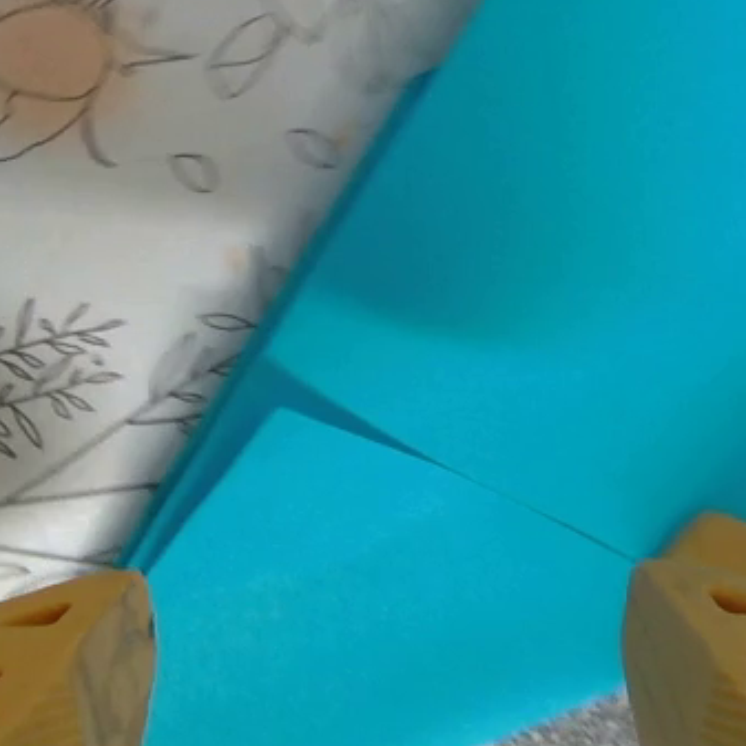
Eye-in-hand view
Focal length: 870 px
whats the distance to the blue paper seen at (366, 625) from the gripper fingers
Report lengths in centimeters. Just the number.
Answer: 3.8
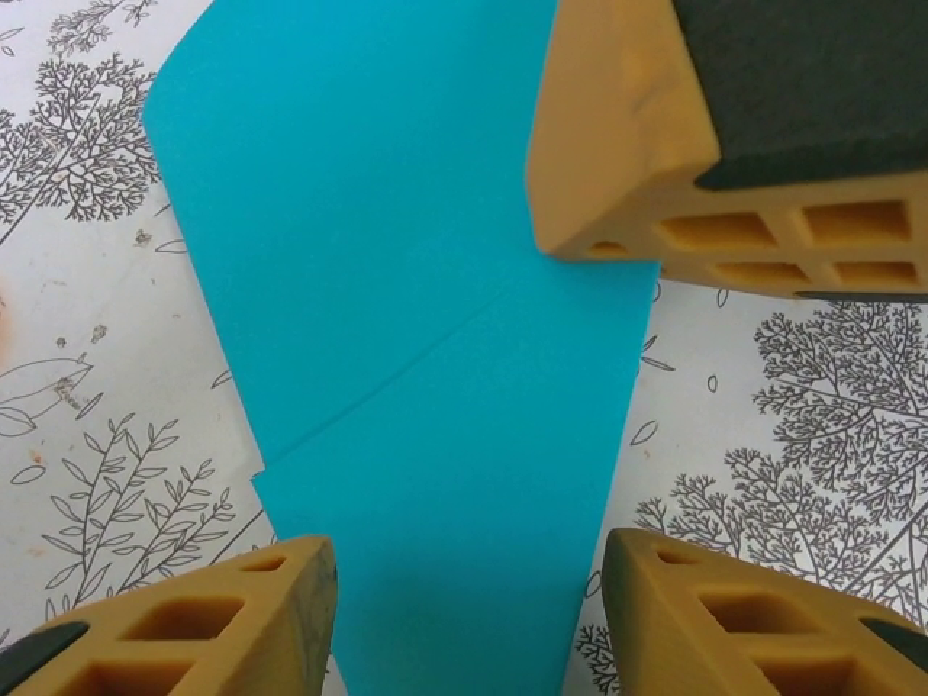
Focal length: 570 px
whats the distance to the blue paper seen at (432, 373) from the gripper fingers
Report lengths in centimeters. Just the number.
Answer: 3.9
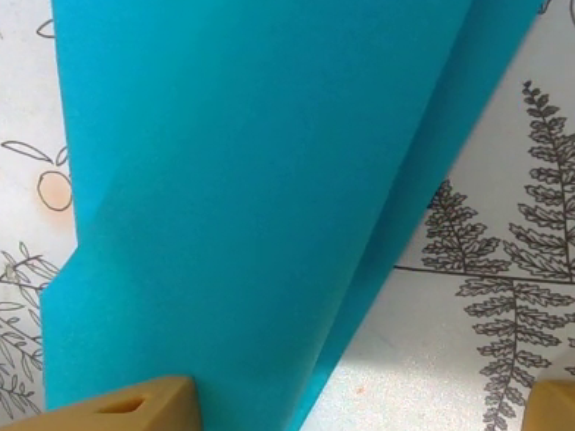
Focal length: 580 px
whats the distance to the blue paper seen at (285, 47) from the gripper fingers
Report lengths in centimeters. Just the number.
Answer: 5.7
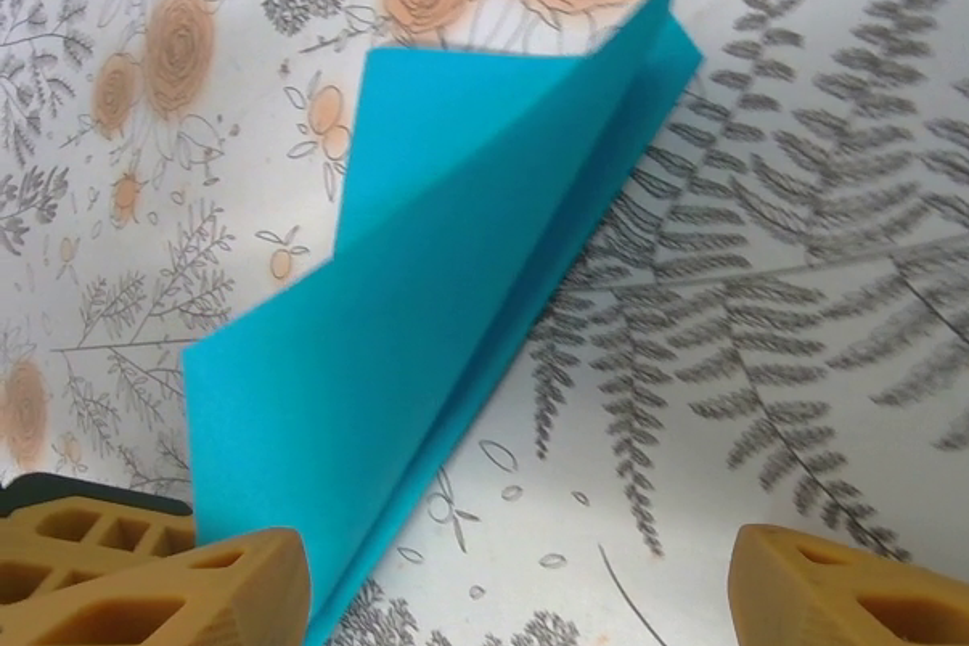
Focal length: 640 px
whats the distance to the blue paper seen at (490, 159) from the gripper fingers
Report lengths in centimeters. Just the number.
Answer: 6.5
